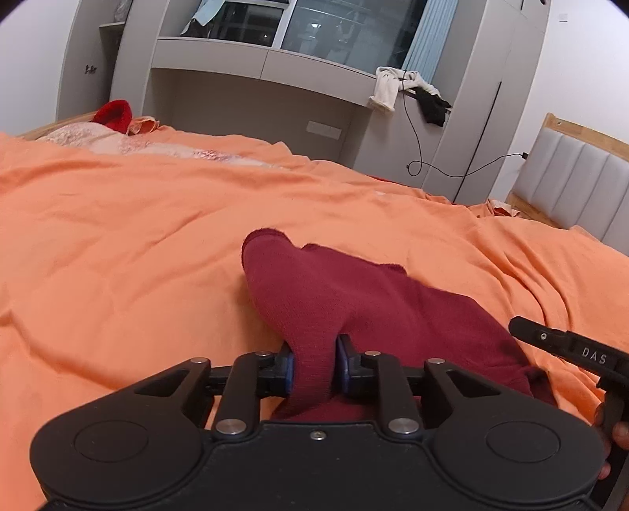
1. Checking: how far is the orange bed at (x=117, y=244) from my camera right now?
243mm.
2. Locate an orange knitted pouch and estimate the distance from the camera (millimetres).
Not in frame.
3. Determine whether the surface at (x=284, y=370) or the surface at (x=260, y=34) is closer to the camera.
The surface at (x=284, y=370).
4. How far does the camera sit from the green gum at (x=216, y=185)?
Not in the image.
